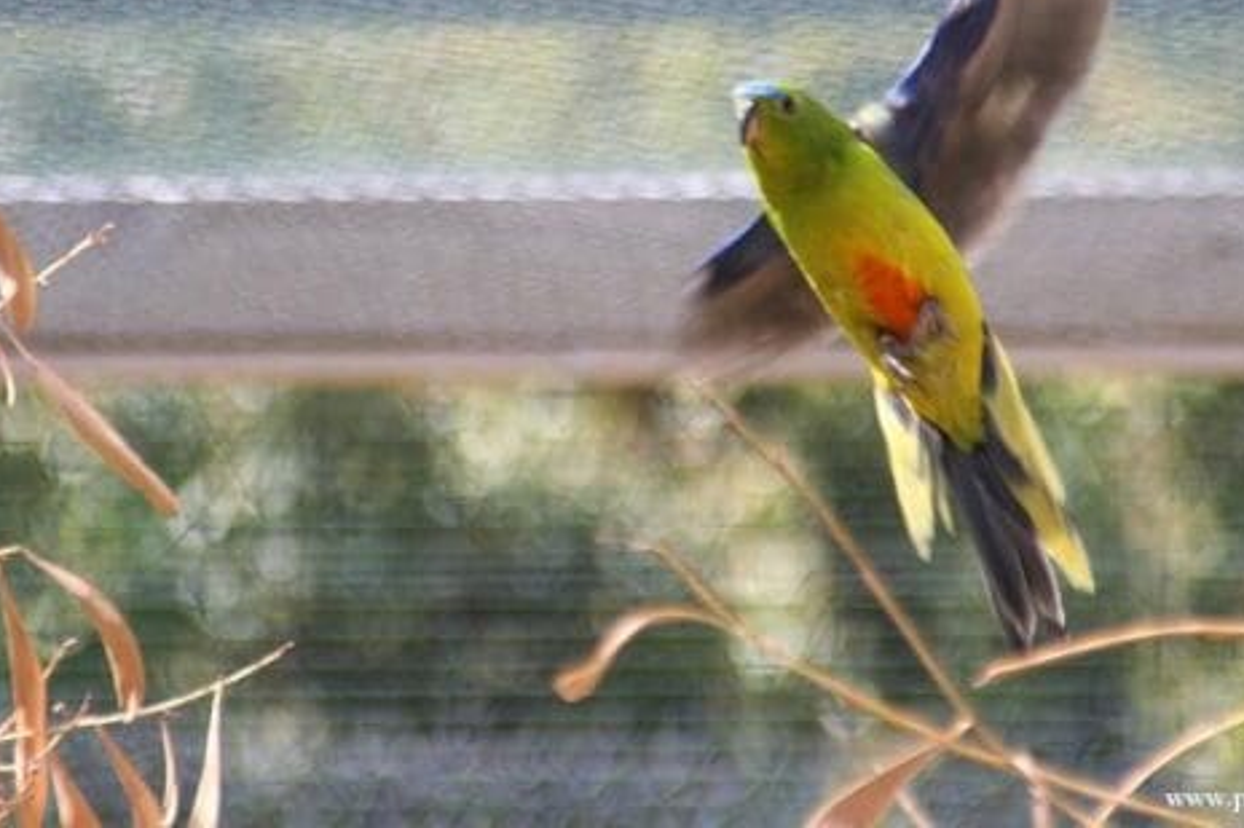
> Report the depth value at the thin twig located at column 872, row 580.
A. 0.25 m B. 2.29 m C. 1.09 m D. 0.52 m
C
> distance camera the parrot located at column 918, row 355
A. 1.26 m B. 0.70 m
A
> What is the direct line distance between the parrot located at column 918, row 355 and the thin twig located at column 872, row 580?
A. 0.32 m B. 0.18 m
B
